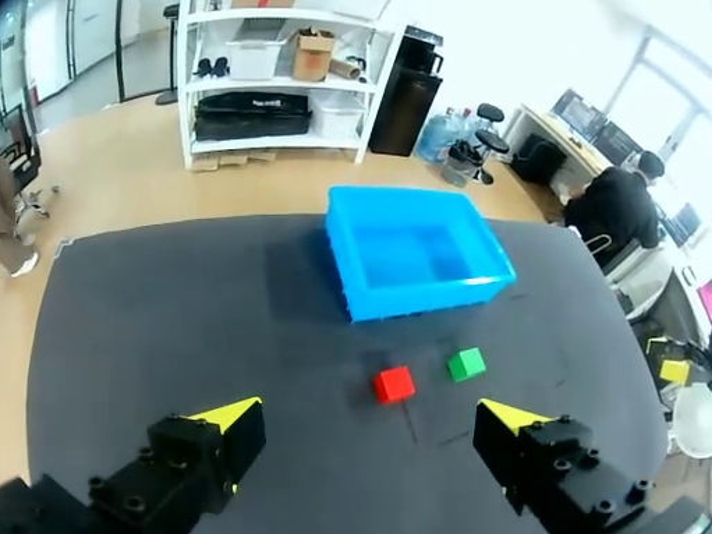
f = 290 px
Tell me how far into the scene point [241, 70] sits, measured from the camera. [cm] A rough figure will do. 115
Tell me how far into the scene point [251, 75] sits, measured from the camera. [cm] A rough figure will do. 120
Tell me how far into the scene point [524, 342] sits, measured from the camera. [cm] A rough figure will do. 38
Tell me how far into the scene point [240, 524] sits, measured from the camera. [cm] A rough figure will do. 17
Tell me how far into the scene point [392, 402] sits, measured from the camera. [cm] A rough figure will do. 28
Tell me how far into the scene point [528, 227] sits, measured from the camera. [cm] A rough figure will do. 58
